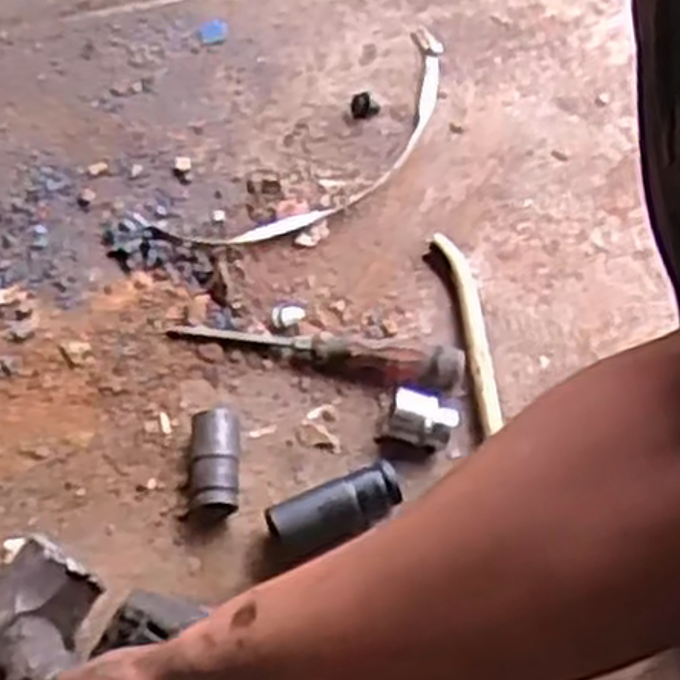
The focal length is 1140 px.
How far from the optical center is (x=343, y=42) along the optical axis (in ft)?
2.79

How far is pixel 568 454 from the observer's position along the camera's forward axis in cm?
40.0

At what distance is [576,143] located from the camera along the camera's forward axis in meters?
0.82

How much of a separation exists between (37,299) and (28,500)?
0.14 metres

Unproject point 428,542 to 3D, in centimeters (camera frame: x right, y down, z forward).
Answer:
(3.2, 7.4, 41.9)

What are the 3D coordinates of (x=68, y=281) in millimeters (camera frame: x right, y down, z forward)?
(-182, -40, 753)

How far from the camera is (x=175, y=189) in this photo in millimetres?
787

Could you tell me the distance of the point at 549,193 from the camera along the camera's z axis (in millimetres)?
799

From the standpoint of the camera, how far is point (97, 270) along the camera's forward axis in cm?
75.8

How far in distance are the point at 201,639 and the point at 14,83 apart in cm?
50.4

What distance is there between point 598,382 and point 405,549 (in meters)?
0.09

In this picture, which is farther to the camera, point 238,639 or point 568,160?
point 568,160

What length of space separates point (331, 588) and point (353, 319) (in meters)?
0.33

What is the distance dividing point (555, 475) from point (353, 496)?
0.28 m

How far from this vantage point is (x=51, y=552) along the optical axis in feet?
1.98

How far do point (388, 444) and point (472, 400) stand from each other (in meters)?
0.06

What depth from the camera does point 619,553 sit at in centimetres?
38.3

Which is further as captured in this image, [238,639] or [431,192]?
[431,192]

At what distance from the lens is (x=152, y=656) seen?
1.559 feet

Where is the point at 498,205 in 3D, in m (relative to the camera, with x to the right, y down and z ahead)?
(0.110, -0.094, 0.794)
